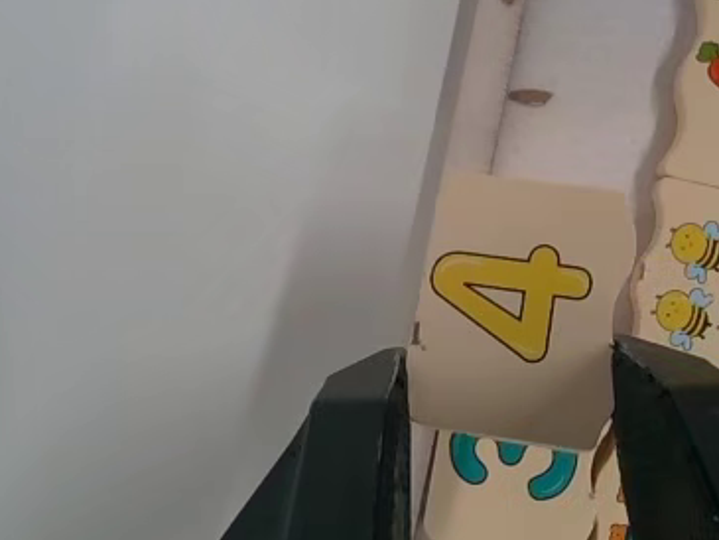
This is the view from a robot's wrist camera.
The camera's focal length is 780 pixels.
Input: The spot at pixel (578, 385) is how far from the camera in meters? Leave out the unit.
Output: 0.095
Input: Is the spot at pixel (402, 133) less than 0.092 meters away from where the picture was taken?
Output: no
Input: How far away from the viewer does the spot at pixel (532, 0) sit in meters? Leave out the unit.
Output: 0.134
